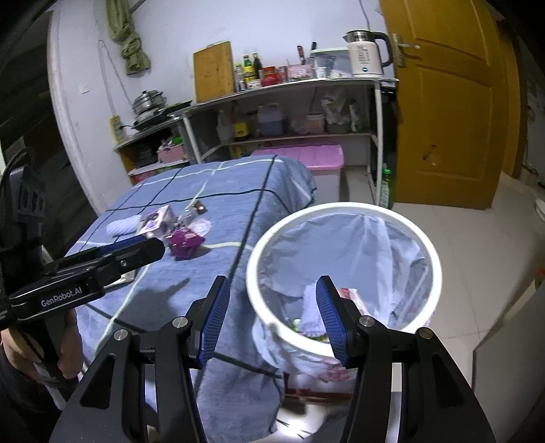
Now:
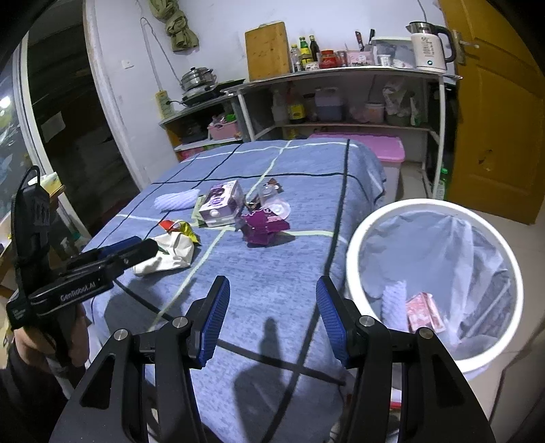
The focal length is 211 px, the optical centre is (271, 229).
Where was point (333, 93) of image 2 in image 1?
[274, 108]
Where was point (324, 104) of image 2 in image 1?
[266, 120]
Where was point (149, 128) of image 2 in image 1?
[104, 154]
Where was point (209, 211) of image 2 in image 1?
[146, 234]
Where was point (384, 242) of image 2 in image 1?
[294, 246]
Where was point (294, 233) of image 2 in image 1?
[211, 246]
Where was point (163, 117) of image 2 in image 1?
[116, 142]
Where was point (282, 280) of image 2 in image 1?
[196, 284]
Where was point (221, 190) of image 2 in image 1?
[156, 215]
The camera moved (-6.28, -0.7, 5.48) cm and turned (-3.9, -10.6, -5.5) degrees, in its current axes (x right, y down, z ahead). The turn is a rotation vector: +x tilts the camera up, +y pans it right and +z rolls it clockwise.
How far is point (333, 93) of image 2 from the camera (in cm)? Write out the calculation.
Match in image 1: (274, 108)
Lens distortion: too large to triangulate
Estimated depth: about 97.7 cm
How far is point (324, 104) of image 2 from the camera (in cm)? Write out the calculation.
Match in image 1: (266, 120)
Lens distortion: too large to triangulate
Estimated depth: about 103.9 cm
